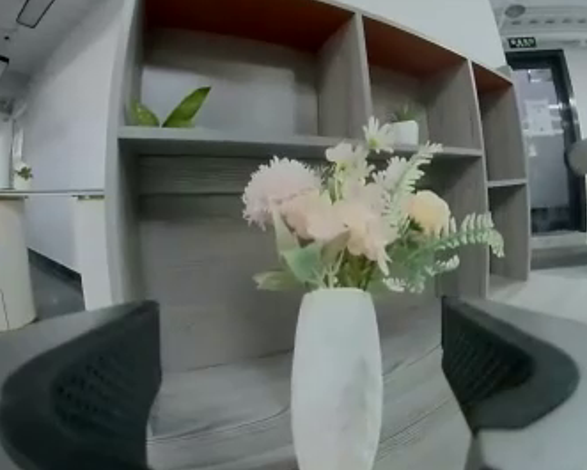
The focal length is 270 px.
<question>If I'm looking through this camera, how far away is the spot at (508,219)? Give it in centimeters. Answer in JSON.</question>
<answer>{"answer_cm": 64.0}</answer>
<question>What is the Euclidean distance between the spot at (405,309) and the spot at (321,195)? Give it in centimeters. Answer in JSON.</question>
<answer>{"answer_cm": 49.6}</answer>
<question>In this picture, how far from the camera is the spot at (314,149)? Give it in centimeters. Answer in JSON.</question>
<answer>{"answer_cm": 33.8}</answer>
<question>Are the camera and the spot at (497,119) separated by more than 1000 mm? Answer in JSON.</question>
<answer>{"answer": false}</answer>
